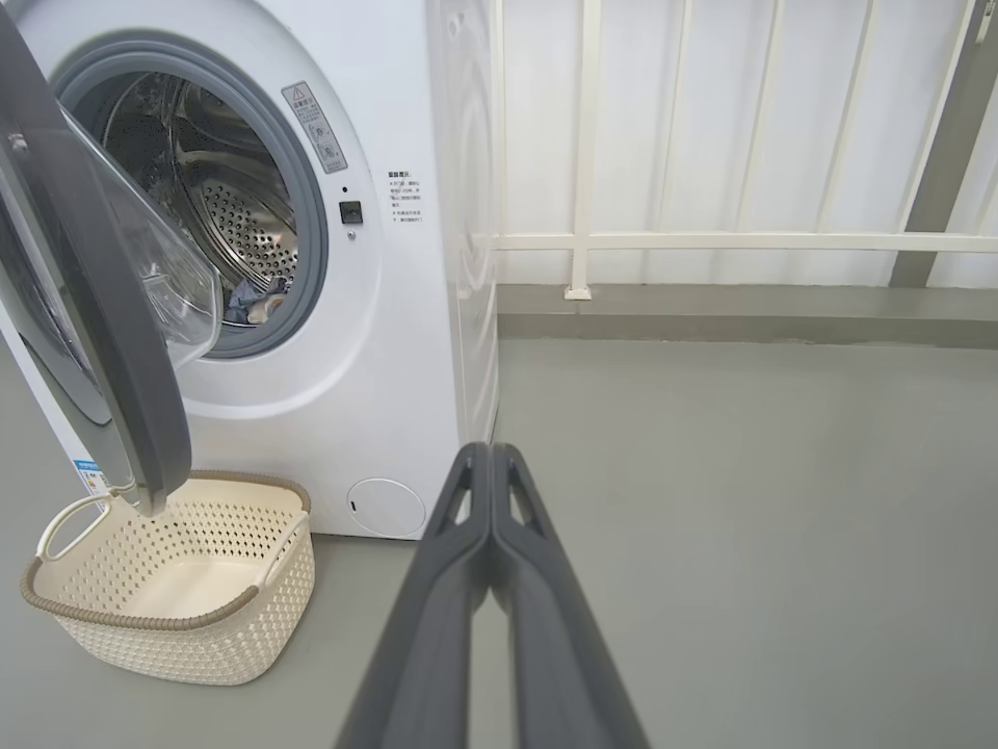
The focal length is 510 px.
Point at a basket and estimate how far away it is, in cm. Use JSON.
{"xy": [176, 589], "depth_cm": 66.3}
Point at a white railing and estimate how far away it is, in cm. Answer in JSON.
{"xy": [578, 240], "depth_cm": 118.0}
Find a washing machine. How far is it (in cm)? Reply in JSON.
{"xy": [125, 95], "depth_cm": 50.5}
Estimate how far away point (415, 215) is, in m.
0.47
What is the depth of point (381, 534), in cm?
67.3
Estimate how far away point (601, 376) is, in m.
1.11
